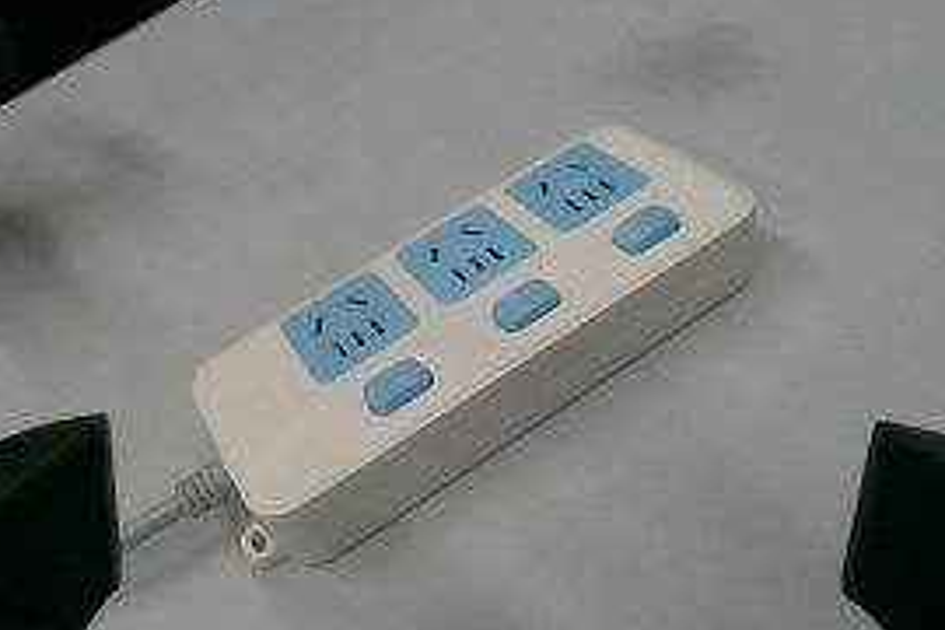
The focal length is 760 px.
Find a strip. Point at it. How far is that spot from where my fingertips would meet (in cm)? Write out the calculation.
Where the fingertips would meet: pixel (461, 425), depth ~ 11.2 cm
Strip: pixel (477, 327), depth ~ 21.2 cm
Ahead = object depth - fingertip depth = 21.2 - 11.2 = 10.0 cm
Right of the fingertips ~ 1.2 cm
Down from the fingertips ~ -2.1 cm
Total distance = sqrt(ahead**2 + right**2 + down**2) = sqrt(10.0**2 + 1.2**2 + (-2.1)**2) = 10.3 cm
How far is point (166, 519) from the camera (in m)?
0.22
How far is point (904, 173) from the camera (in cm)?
24.0
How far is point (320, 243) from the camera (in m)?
0.31
